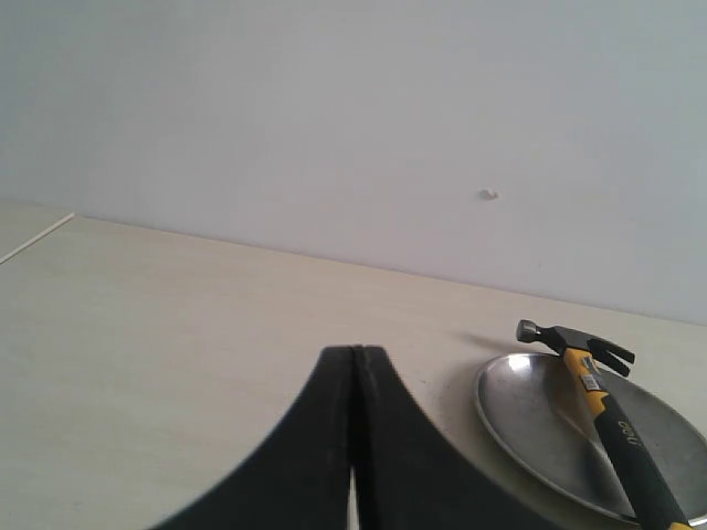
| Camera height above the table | 29.1 cm |
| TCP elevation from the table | 21.8 cm |
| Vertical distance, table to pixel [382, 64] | 25.1 cm |
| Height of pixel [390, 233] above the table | 5.1 cm |
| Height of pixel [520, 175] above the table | 15.5 cm |
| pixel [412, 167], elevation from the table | 14.2 cm |
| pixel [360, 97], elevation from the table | 21.2 cm |
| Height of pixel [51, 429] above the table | 0.0 cm |
